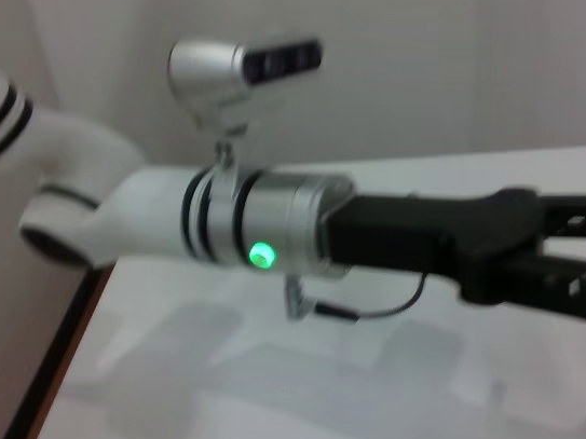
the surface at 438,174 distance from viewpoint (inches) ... 26.5
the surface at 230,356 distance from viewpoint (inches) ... 18.5
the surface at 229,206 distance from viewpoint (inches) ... 15.8
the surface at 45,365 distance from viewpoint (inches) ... 58.5
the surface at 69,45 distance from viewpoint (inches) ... 45.9
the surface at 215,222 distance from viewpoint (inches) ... 16.0
